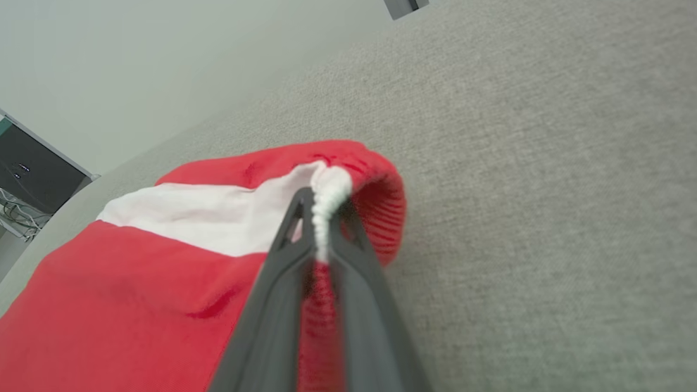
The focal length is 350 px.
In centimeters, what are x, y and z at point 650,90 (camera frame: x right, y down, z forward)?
(11.4, -4.0, 13.3)

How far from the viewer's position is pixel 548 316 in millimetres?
105

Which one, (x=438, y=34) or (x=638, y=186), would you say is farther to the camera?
(x=438, y=34)

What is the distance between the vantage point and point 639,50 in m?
0.147

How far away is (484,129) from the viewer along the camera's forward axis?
16.0 centimetres

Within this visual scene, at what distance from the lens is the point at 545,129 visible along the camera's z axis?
0.144 m

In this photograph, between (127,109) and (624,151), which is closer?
(624,151)

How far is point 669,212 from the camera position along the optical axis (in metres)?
0.106

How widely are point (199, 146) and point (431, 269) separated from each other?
28.5cm

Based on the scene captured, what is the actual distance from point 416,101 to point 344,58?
0.451 feet

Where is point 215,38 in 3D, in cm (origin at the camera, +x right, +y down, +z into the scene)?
(-25.1, -29.7, 62.0)

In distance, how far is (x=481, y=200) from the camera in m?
0.138

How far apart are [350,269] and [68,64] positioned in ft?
2.970

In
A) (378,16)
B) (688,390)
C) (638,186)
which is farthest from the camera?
(378,16)

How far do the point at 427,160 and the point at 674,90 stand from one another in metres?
0.093

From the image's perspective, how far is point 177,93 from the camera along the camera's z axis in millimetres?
721

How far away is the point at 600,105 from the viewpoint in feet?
0.456

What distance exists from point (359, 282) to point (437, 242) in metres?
0.075

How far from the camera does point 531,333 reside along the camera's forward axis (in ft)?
0.345

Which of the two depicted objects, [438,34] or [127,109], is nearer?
[438,34]

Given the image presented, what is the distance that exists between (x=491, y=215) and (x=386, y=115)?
94 mm

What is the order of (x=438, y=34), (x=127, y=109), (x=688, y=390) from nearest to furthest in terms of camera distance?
(x=688, y=390), (x=438, y=34), (x=127, y=109)

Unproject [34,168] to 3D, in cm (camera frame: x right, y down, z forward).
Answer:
(-144.4, -12.4, 146.2)
